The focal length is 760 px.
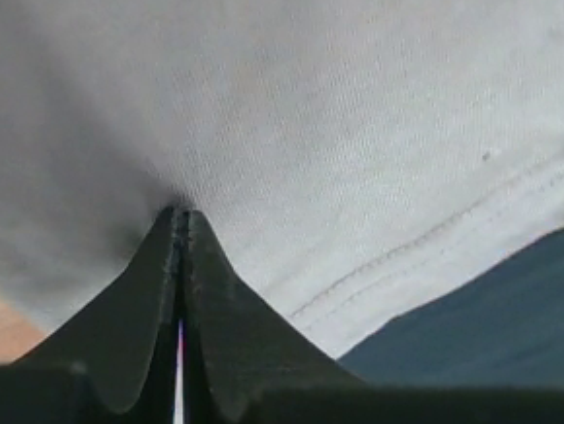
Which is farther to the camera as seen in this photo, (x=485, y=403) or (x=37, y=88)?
(x=37, y=88)

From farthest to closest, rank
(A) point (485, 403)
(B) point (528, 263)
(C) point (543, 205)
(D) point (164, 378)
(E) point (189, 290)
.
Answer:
(B) point (528, 263)
(C) point (543, 205)
(E) point (189, 290)
(D) point (164, 378)
(A) point (485, 403)

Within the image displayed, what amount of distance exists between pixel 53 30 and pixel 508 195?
0.384 feet

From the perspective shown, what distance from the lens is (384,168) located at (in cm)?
16.0

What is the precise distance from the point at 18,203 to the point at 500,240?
0.121m

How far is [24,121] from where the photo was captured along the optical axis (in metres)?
0.116

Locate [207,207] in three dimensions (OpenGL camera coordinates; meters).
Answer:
(-0.015, 0.001, -0.148)

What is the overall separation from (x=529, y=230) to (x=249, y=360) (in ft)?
0.441

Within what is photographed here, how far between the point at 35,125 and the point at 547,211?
0.130 metres

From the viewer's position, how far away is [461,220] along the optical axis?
0.605 ft

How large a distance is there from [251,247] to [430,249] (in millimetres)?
49

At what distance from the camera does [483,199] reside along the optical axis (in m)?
0.182

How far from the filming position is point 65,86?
0.377ft

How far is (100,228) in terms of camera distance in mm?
140

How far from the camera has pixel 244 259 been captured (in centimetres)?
16.2

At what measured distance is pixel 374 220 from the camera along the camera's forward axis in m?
0.171

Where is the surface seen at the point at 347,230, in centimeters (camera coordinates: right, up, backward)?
(1.4, -0.4, -17.0)

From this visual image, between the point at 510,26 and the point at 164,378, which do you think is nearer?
the point at 164,378

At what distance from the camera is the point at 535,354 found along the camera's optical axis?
267 millimetres

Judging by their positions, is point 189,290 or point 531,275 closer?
point 189,290

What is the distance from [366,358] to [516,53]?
0.100 metres

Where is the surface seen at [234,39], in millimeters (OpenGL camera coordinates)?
(-8, 28, -123)

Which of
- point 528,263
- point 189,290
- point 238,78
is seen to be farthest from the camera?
point 528,263
